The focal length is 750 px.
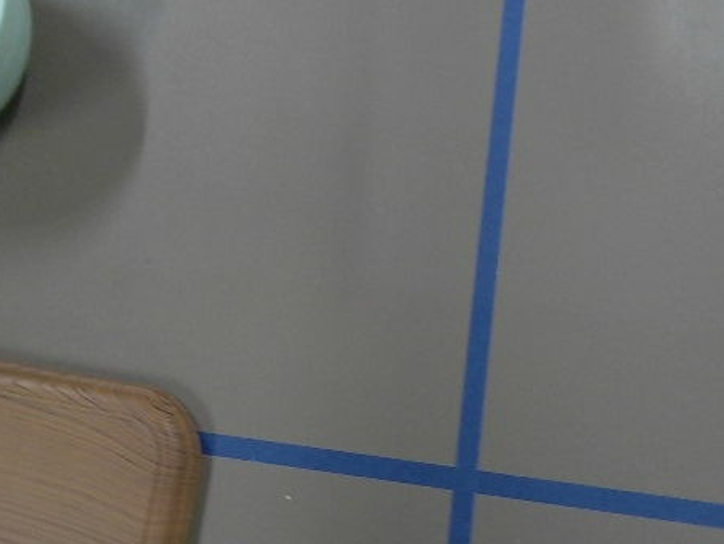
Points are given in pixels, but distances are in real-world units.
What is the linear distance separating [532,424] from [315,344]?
10.5 cm

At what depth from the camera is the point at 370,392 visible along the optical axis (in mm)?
343

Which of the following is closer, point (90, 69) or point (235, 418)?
point (235, 418)

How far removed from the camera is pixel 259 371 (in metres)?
0.353

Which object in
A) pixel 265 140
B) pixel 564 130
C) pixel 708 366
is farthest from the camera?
pixel 265 140

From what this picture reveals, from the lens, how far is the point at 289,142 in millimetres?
368

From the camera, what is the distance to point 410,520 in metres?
0.331

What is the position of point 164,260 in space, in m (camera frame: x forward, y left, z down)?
(0.370, 0.096, -0.005)

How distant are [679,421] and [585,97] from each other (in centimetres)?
15.4

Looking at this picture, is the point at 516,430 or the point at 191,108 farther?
the point at 191,108

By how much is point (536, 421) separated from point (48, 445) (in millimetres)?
222

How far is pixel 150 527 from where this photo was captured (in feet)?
1.106

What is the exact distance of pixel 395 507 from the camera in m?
0.333

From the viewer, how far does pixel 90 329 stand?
1.214 ft

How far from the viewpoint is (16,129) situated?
394 millimetres

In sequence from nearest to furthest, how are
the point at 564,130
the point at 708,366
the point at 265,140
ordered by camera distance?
1. the point at 708,366
2. the point at 564,130
3. the point at 265,140

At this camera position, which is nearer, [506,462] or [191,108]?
[506,462]

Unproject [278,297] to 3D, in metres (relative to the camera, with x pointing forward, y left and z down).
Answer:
(0.357, 0.039, 0.012)

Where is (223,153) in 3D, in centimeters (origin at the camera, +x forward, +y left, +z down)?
(37.3, 6.8, -5.9)

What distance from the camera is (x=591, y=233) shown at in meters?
0.336

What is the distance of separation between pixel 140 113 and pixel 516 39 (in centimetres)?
19.1

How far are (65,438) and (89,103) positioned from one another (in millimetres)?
167

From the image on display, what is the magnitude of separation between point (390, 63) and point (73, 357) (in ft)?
0.689
